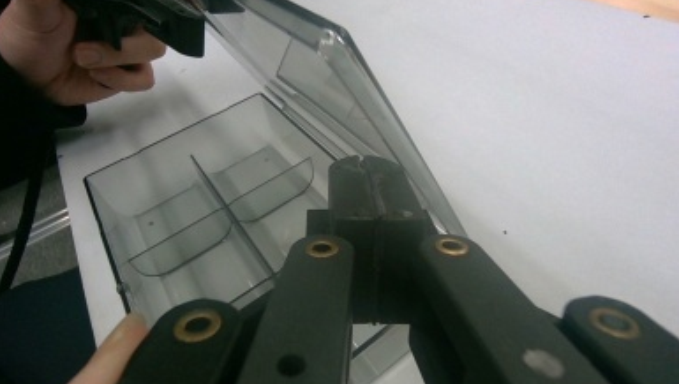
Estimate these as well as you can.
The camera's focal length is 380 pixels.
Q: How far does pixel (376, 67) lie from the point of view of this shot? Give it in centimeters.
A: 34.9 cm.
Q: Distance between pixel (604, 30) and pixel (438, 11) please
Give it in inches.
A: 6.1 in.
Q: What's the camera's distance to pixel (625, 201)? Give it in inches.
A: 8.7 in.
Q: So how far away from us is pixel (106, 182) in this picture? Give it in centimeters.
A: 23.0 cm.
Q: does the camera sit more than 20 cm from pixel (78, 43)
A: Yes.
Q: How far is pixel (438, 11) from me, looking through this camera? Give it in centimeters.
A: 41.2 cm.
